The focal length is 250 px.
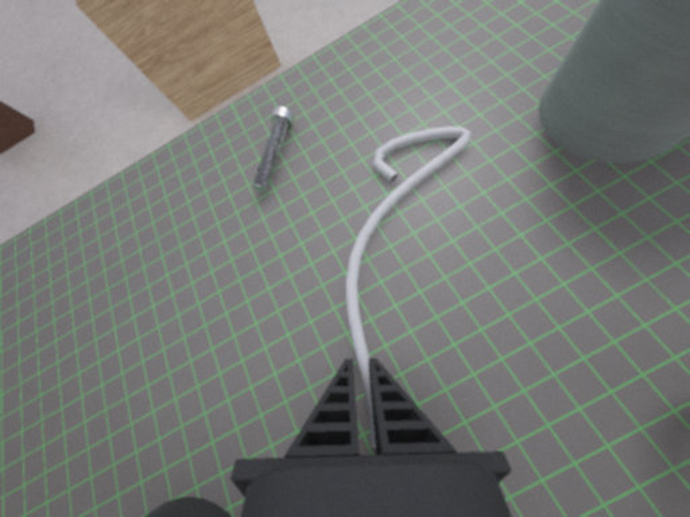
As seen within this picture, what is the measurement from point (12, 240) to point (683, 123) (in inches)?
18.10

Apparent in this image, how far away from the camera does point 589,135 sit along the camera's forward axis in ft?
0.44

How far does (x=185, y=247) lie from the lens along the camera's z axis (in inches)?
7.25

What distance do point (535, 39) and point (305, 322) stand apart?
0.24 meters

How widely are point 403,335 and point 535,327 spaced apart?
65 mm

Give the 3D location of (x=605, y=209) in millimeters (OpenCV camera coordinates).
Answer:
(140, -26, 137)

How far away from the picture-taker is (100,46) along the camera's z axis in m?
1.76

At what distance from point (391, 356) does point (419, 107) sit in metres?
0.17

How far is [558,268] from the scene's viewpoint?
13.3cm

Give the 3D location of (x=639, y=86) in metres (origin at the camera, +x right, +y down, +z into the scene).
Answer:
(0.125, -0.073, 0.108)

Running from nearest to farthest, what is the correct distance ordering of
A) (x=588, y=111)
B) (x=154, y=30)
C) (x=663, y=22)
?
(x=663, y=22) < (x=588, y=111) < (x=154, y=30)

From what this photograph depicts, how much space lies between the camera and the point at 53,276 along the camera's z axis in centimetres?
20.2

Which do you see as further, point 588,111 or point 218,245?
point 218,245

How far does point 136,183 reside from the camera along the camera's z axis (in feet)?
0.69

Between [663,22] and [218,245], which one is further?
[218,245]

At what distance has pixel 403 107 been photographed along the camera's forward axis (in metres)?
0.18

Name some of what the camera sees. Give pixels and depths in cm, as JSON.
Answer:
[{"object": "bolt", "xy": [272, 147], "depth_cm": 17.9}]

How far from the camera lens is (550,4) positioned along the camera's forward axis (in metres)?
0.18
